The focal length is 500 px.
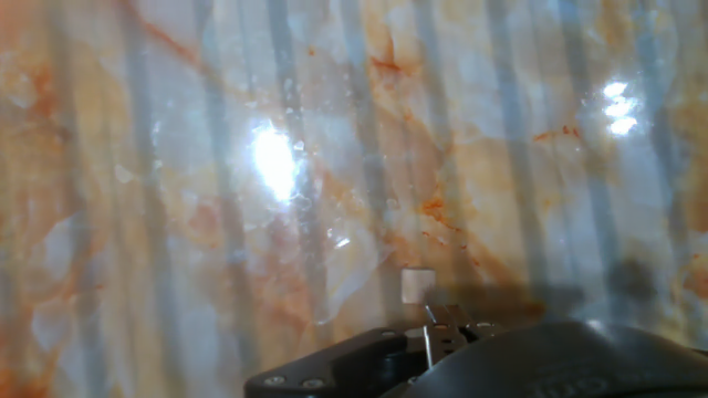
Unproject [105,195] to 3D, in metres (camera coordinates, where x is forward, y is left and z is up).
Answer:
(0.304, 0.154, 0.004)

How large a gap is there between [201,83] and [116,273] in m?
0.13

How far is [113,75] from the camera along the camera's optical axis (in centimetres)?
30.8

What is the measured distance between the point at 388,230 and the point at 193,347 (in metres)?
0.14

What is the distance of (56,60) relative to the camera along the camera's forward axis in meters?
0.31

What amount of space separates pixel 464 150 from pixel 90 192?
230 mm

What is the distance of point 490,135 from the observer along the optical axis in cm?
31.2

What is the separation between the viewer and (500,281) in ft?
1.01

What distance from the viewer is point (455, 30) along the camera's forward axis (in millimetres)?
315

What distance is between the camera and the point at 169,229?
30.4 cm

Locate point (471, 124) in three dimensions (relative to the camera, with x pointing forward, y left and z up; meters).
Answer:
(0.312, -0.069, 0.048)

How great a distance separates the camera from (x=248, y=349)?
301 mm

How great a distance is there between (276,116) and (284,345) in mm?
140

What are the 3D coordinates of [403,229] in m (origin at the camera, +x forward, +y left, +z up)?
(0.308, -0.026, -0.017)

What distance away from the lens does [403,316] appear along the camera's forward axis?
305 mm

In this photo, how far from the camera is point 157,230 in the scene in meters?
0.30

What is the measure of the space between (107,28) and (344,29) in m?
0.15

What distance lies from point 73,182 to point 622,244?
33.8cm
